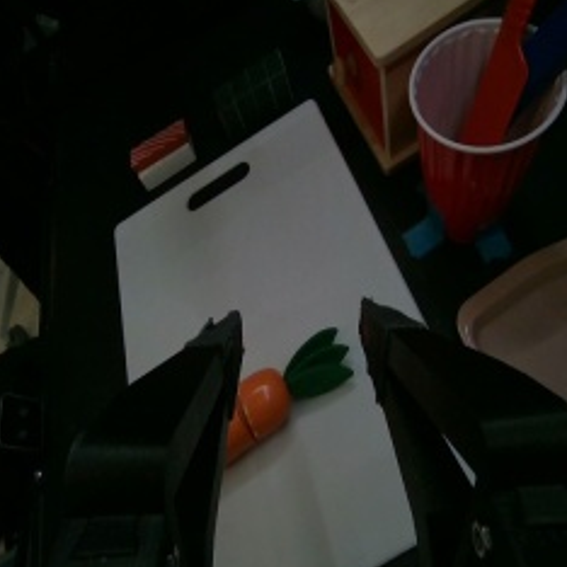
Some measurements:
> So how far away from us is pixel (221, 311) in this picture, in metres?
around 0.397 metres
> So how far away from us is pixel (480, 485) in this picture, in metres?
around 0.074 metres
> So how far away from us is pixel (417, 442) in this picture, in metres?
around 0.112 metres
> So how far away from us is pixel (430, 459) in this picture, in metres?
around 0.109 metres
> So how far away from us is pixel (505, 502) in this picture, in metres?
around 0.070 metres
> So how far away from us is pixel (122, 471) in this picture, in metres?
around 0.070 metres
